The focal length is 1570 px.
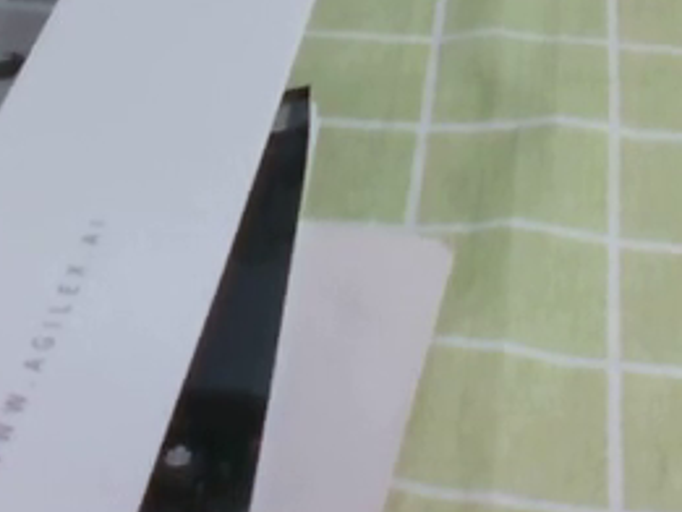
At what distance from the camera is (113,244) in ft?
0.732

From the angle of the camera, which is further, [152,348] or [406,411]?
[406,411]

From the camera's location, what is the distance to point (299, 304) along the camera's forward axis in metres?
0.391

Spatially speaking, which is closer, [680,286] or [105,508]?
[105,508]

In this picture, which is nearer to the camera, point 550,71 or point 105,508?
point 105,508

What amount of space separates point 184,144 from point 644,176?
0.718 ft

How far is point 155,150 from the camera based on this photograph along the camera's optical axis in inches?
9.36

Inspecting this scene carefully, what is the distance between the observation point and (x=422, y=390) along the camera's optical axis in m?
0.375

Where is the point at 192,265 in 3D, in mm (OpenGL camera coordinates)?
(-21, -1, -222)

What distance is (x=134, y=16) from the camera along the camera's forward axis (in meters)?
0.266

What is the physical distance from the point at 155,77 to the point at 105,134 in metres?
0.016

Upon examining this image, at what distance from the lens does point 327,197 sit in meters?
0.426

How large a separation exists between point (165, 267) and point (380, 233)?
0.198 m

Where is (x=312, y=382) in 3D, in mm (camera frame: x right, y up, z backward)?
(-7, -30, -372)

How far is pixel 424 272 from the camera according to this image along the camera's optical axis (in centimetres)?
40.3

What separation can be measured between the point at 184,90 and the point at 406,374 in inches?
5.71

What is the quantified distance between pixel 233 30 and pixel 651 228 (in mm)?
185

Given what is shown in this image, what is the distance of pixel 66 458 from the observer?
198 mm

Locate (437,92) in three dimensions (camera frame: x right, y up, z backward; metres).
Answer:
(0.028, 0.048, -0.458)

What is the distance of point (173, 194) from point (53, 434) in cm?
4.6

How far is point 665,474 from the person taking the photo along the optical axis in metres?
0.357
